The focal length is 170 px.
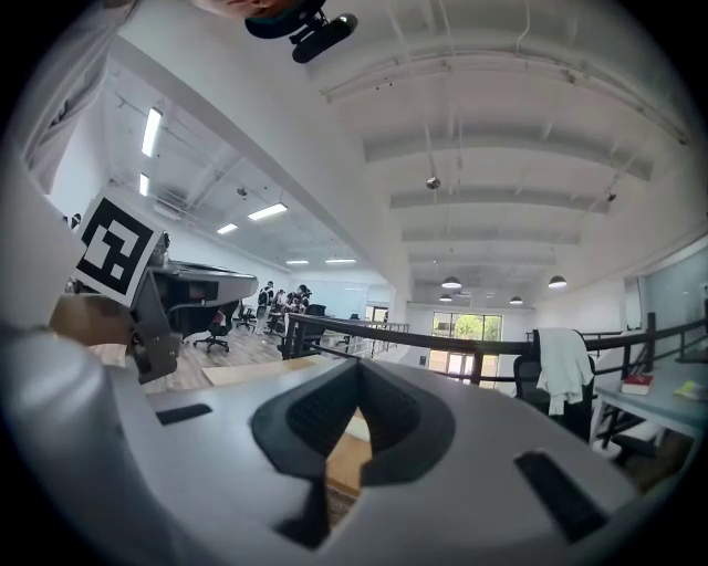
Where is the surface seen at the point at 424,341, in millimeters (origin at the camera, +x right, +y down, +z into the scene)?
(418, 407, 985)

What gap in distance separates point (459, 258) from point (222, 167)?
657.2cm

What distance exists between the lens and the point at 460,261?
4753mm

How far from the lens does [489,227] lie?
3.55 metres

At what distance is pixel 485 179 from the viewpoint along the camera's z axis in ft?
7.82

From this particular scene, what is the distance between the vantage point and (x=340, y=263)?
605.6cm

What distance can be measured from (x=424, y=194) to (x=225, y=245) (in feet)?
19.69

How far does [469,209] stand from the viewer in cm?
317.0

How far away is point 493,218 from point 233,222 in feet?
24.38

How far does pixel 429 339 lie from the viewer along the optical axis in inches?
38.61

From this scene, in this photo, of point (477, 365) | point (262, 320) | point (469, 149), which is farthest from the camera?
point (262, 320)

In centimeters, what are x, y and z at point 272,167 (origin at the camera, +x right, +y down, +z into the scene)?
(-74.5, -95.5, 119.4)

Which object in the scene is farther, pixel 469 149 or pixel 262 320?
pixel 262 320

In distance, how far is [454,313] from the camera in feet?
17.31

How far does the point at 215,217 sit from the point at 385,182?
16.612 feet

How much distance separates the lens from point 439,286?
18.910 ft

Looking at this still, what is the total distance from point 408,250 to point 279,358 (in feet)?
15.22

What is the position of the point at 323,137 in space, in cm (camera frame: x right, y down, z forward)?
(-40.1, -160.0, 155.0)

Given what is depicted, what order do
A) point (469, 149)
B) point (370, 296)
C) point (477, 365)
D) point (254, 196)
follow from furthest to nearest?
point (370, 296) > point (254, 196) > point (469, 149) > point (477, 365)

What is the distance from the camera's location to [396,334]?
108.0 centimetres

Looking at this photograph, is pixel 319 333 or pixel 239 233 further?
pixel 239 233

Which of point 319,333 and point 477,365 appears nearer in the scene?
point 477,365

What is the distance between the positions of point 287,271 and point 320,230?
2.47 meters
